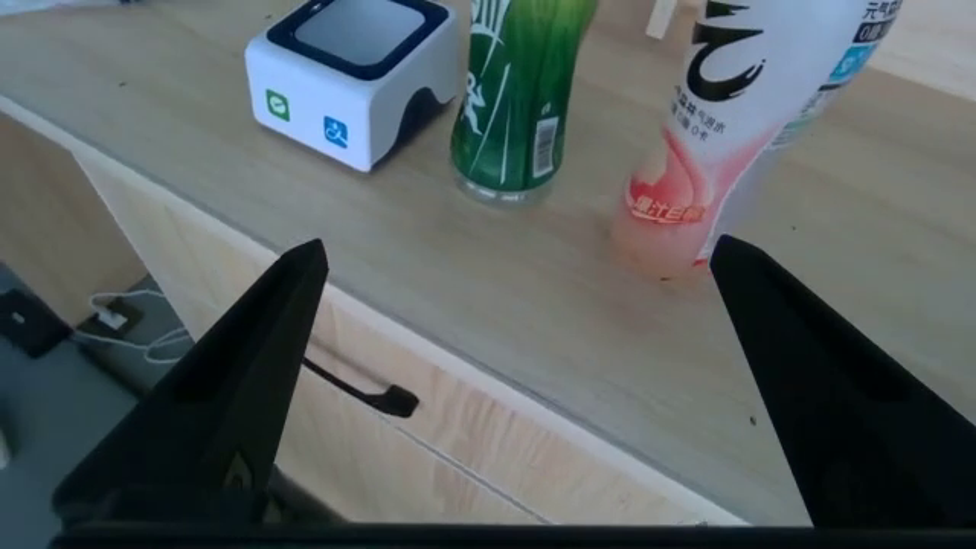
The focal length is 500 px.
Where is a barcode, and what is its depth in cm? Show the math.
Pixel: (543, 145)
Opposite edges: (540, 176), (547, 117)
Apparent span = sqrt((547 - 540)**2 + (176 - 117)**2) = 59 px
Physical span ~ 3.5 cm
Depth = focal length * physical span / apparent span = 500 * 3.5 / 59 = 29.7 cm
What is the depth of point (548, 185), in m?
0.312
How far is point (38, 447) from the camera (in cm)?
107.7
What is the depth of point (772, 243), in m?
0.324
